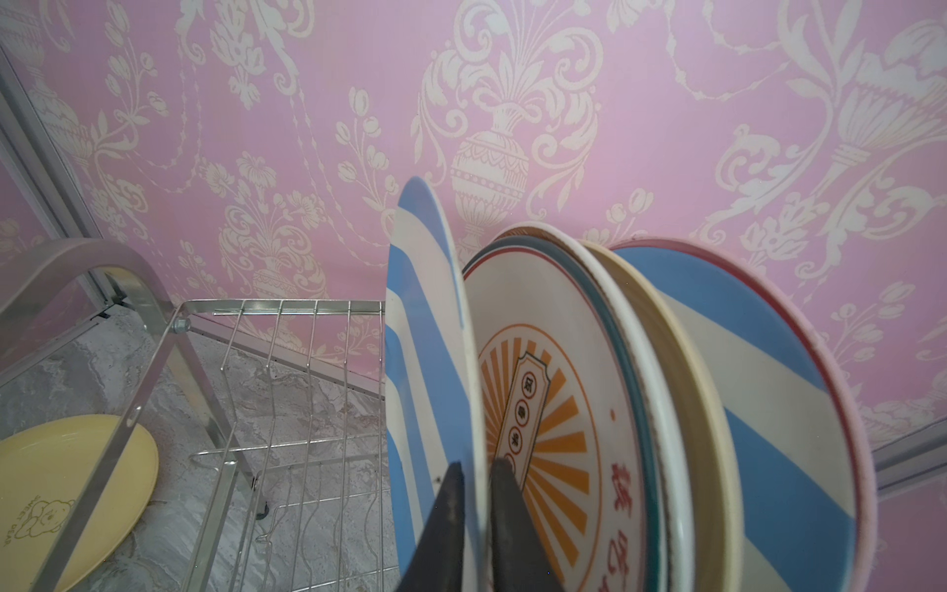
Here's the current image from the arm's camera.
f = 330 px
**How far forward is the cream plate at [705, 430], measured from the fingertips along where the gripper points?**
0.3in

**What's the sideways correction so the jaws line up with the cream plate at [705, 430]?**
right: 2.8in

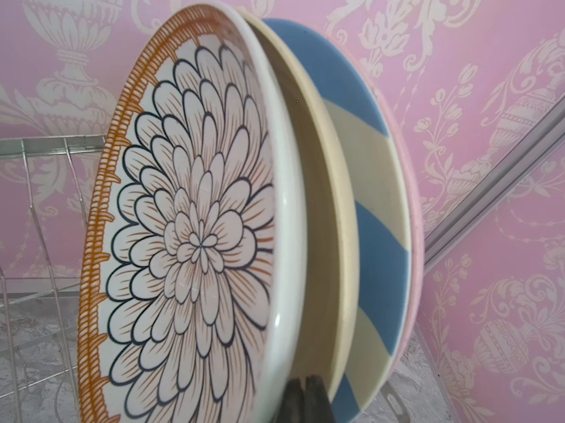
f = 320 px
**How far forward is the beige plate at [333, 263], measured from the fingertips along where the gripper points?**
0.9in

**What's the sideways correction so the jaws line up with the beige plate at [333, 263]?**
right: 0.4in

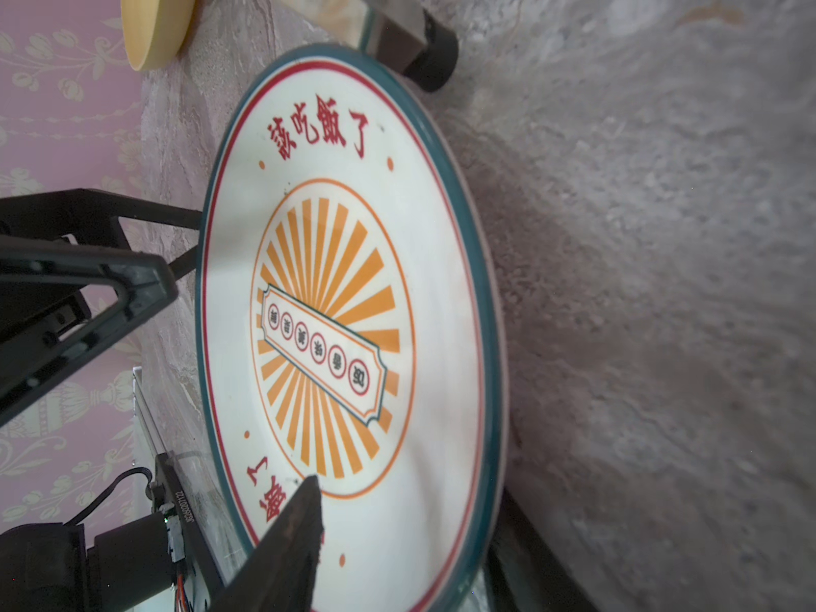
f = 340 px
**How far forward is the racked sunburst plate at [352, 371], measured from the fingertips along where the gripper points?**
1.6in

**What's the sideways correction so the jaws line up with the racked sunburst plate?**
left: 0.6in

